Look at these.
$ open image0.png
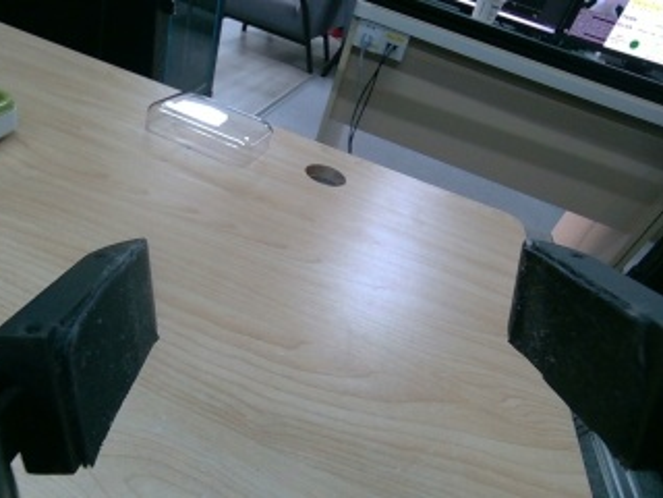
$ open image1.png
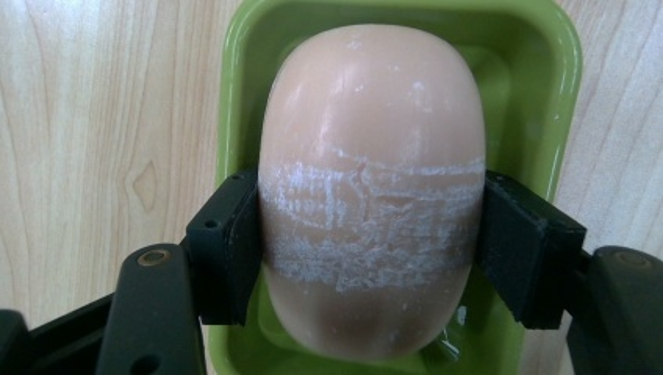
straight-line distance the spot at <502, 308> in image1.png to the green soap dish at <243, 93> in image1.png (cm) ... 9.4
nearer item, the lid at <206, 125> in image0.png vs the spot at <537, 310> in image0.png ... spot at <537, 310> in image0.png
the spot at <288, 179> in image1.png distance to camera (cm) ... 6.7
